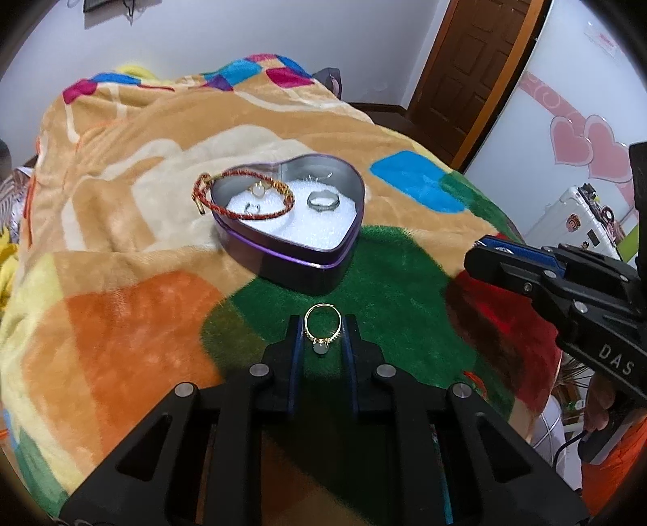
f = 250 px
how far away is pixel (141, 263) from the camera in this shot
125 millimetres

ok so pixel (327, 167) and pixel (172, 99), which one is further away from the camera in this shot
pixel (172, 99)

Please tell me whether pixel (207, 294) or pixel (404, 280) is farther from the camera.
pixel (404, 280)

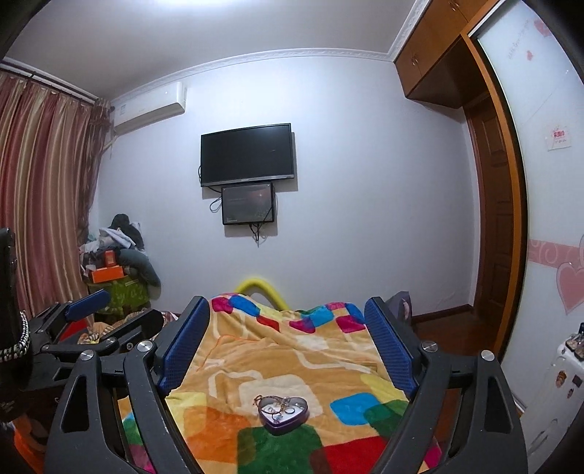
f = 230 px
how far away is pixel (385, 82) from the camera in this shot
1488 millimetres

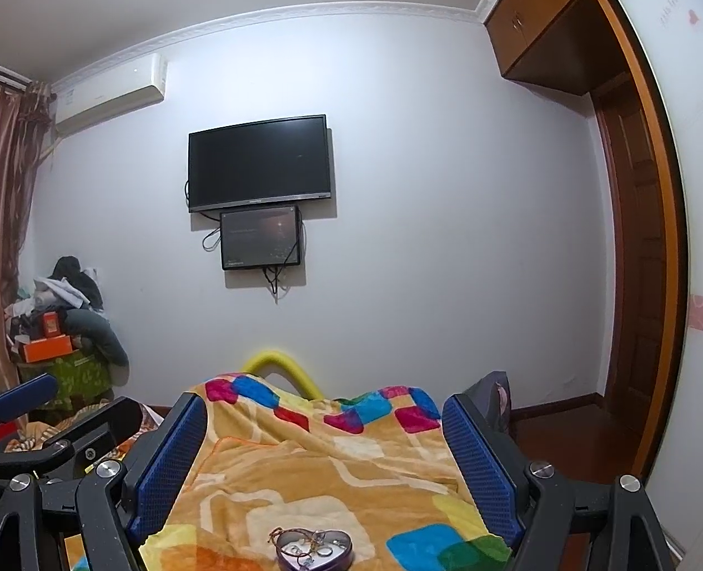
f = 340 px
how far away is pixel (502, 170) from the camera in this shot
1658 millimetres

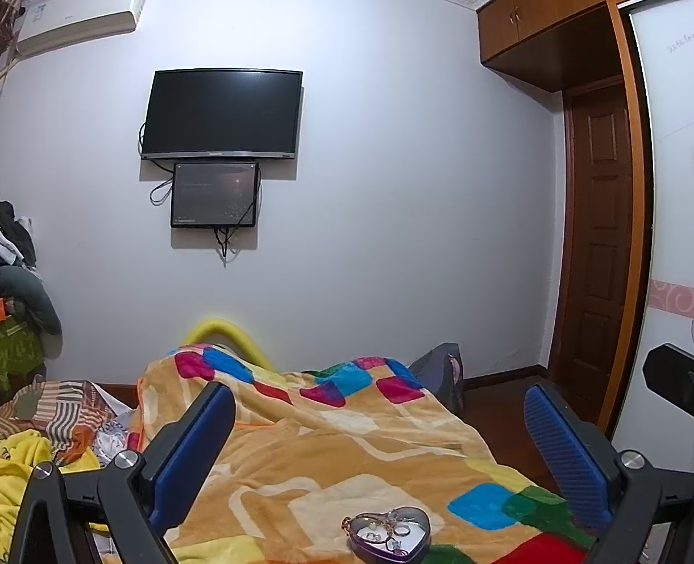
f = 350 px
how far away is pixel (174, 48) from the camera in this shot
1282 millimetres

